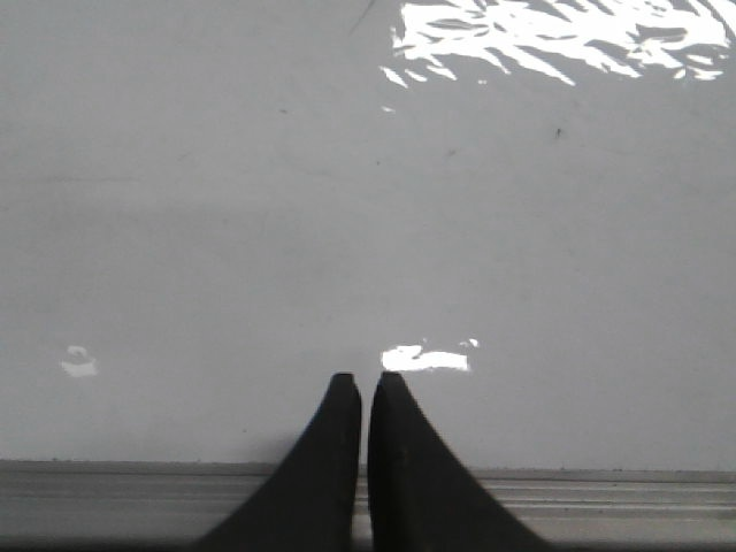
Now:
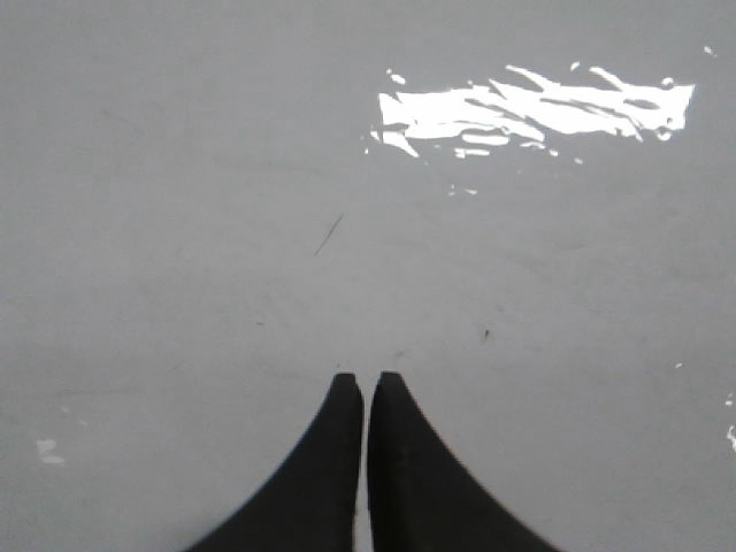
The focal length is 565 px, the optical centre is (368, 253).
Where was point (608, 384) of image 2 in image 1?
[701, 203]
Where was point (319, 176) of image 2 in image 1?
out of view
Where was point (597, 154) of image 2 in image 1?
out of view
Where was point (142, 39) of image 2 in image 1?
out of view
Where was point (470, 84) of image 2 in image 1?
out of view
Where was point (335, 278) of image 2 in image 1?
[374, 66]
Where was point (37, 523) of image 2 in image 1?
[25, 330]
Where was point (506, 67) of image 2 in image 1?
out of view
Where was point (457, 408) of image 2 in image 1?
[515, 225]
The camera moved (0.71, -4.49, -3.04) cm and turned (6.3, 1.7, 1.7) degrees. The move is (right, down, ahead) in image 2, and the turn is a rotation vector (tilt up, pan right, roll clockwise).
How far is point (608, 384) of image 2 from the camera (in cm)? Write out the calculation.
Match in image 1: (701, 203)
Lens distortion: small
With the camera's turn undone = (701, 203) rotated by (-6.3, -1.7, -1.7) degrees = (677, 256)
Disparity in y = 256 - 384 = -128 px
Pixels from centre = 256 - 253 = 3 px
Depth = (focal length · move down - pixels from centre · move ahead) / disparity = (565 · (-4.49) - 3 · (-3.04)) / (-128) = (-2536.85 - (-9.12)) / (-128) = -2527.73 / (-128) = 19.7 cm
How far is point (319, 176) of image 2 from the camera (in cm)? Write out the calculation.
Match in image 1: out of view, so can't triangulate
Depth ≈ 20.6 cm
